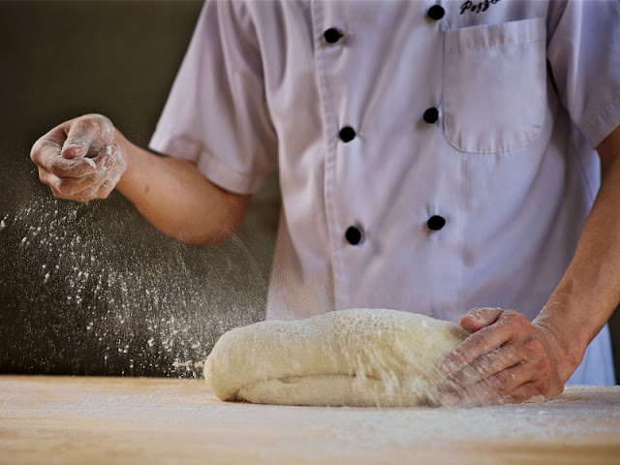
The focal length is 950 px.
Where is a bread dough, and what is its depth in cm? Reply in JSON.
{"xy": [332, 359], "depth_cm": 93.6}
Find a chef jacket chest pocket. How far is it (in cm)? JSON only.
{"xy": [494, 85], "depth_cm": 113.0}
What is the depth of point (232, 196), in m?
1.341
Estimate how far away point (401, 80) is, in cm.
115.7
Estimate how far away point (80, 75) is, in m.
1.041
